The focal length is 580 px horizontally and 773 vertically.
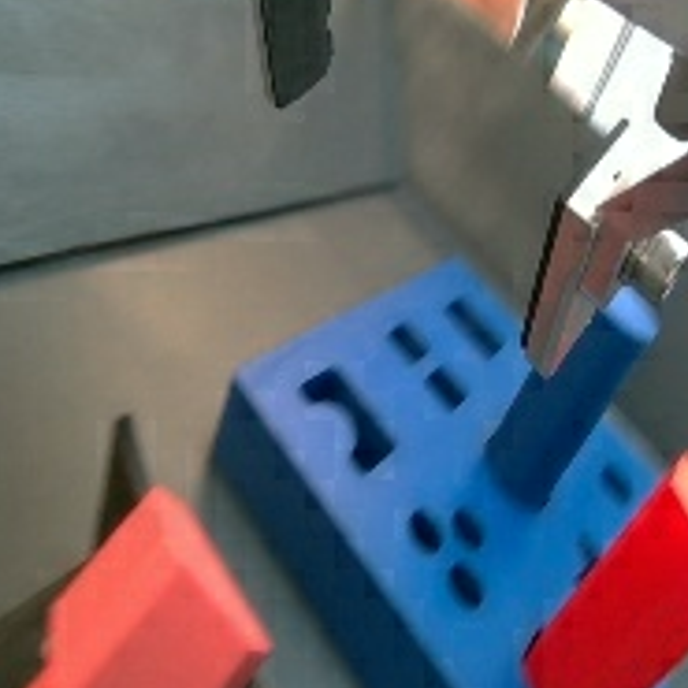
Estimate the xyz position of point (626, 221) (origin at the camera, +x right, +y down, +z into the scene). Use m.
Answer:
(0.050, -0.016, 0.099)

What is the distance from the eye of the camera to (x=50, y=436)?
0.974ft

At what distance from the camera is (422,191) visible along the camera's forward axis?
1.986 ft

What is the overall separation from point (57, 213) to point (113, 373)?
8.9 cm

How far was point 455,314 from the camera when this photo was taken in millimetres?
435

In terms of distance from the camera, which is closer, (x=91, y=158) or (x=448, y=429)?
(x=448, y=429)

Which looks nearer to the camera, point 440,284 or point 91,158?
point 91,158

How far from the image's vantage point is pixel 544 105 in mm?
533

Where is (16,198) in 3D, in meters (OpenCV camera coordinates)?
(-0.189, -0.063, 0.344)

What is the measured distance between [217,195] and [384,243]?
6.38 inches

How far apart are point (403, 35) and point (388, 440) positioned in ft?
1.337

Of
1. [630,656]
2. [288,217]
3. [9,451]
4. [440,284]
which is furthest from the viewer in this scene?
[288,217]

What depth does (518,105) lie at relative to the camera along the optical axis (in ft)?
1.790

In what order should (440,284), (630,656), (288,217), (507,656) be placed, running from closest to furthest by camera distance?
1. (630,656)
2. (507,656)
3. (440,284)
4. (288,217)

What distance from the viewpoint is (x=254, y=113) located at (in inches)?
18.63

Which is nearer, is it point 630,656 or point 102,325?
point 630,656

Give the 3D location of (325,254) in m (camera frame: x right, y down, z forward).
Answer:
(-0.015, -0.056, 0.484)

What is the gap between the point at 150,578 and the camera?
168 millimetres

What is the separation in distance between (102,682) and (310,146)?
40.9cm

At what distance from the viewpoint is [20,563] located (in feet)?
0.848

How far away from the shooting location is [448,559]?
28.1cm

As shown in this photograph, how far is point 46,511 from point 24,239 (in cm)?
13.4

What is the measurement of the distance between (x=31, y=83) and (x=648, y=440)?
515mm
